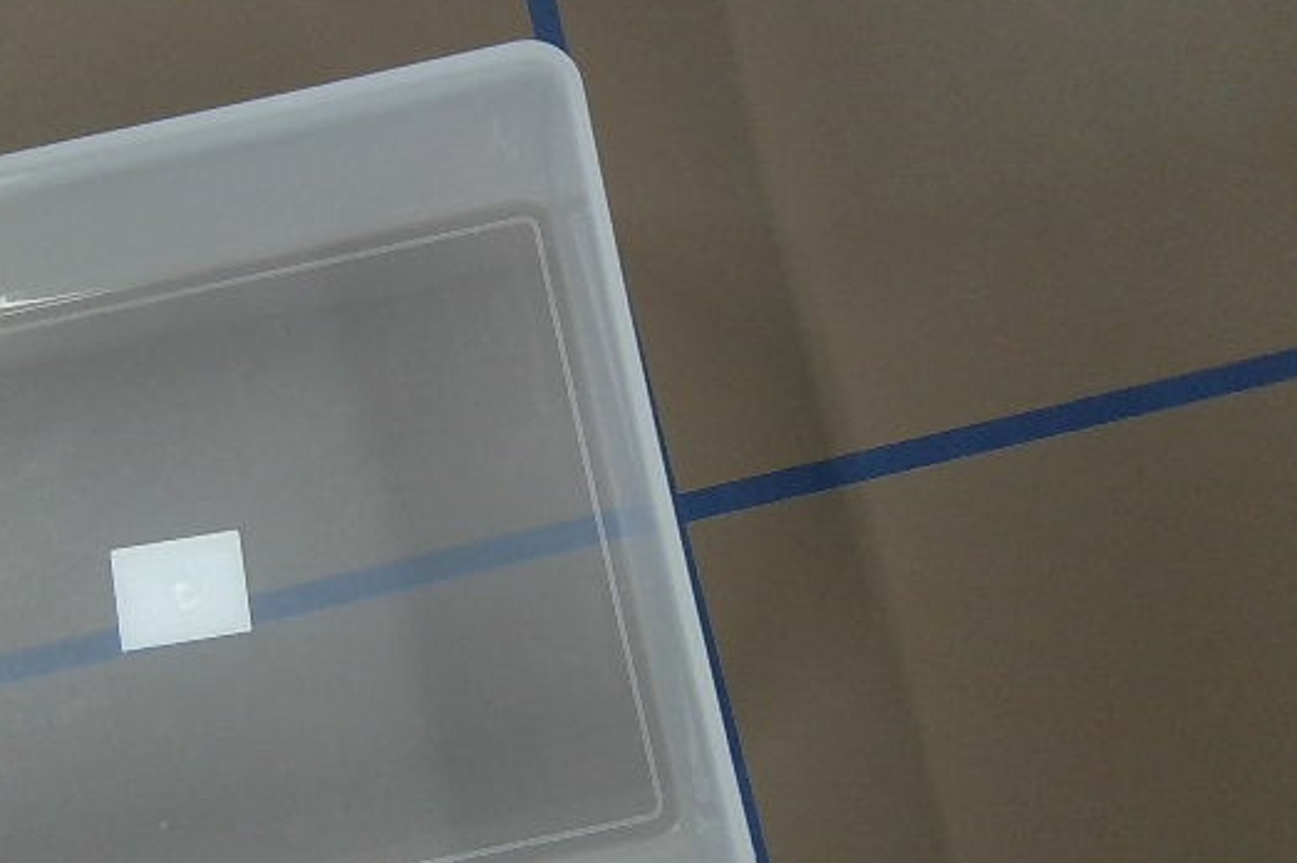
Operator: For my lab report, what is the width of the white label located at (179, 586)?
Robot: ~0.04m.
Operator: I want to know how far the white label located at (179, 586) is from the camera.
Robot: ~0.39m.
